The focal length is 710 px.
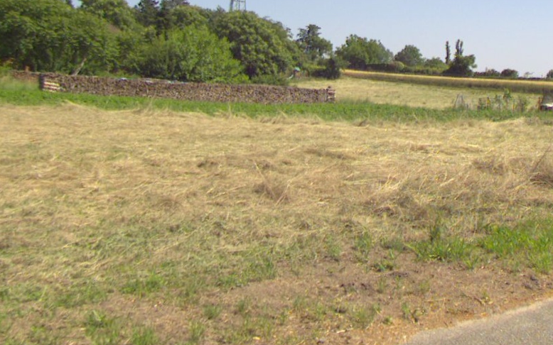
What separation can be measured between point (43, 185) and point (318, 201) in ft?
11.4

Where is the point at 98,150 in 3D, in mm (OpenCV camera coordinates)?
(-3273, -409, 13308)

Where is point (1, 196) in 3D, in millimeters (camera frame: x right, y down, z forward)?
(-3235, 251, 8634)

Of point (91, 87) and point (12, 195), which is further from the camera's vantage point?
point (91, 87)

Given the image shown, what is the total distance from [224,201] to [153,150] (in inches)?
208

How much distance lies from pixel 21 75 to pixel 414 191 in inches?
1830

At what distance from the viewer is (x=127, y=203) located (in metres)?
8.44

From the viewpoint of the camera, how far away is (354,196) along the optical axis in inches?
361

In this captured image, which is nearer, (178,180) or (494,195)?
(494,195)

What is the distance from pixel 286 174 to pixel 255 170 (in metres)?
1.16

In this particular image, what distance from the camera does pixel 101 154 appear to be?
498 inches

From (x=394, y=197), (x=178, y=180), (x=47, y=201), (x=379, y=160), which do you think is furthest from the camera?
(x=379, y=160)

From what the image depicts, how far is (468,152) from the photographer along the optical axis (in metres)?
14.2

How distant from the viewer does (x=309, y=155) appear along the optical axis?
13025mm

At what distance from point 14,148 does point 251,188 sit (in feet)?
20.1

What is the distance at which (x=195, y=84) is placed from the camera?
5069 centimetres

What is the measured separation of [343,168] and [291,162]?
155 centimetres

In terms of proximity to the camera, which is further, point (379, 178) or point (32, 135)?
point (32, 135)

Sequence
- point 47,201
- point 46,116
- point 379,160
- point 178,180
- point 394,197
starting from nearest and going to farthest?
point 394,197, point 47,201, point 178,180, point 379,160, point 46,116

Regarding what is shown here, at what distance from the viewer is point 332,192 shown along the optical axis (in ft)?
30.5

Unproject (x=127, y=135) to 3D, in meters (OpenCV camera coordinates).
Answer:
(-3.53, -0.89, 17.12)

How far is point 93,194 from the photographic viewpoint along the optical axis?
897cm

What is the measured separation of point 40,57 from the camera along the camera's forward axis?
5413 cm
